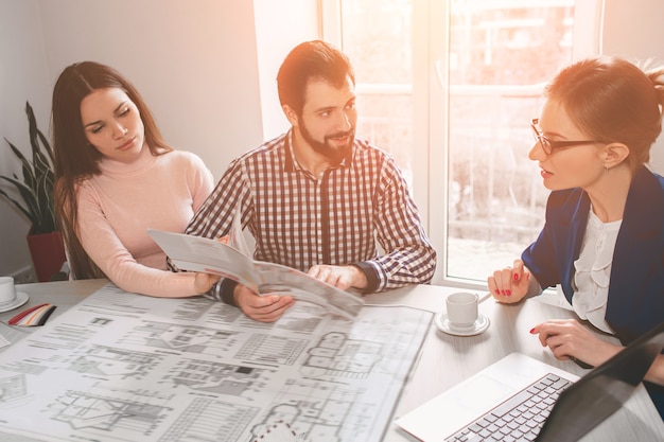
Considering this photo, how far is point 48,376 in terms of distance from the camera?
1.18 meters

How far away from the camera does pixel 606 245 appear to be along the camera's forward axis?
4.34 feet

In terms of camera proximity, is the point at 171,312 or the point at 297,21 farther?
the point at 297,21

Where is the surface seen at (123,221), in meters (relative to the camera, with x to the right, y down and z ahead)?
(-0.61, 0.00, 1.84)

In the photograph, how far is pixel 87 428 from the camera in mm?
1021

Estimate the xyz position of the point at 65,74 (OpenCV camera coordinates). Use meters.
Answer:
(-0.78, -0.43, 1.83)

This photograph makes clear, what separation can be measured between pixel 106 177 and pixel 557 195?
129 centimetres

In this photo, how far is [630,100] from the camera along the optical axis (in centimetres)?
124

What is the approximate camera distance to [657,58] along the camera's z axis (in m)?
2.05

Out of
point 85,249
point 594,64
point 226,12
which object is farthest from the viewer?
point 226,12

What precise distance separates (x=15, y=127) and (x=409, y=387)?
251 cm

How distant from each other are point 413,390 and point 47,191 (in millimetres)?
2256

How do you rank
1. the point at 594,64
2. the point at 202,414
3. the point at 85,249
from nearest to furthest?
the point at 202,414 < the point at 594,64 < the point at 85,249

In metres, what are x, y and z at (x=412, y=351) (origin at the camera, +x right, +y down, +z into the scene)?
(0.15, 0.25, 1.19)

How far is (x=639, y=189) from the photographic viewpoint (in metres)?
1.26

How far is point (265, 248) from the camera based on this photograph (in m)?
1.82

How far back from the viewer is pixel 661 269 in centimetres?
123

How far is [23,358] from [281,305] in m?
0.53

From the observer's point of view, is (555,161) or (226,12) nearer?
(555,161)

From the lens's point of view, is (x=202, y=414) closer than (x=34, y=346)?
Yes

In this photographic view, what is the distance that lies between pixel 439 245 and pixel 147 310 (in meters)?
1.69

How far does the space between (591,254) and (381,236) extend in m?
0.57

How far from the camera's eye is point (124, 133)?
6.03 ft
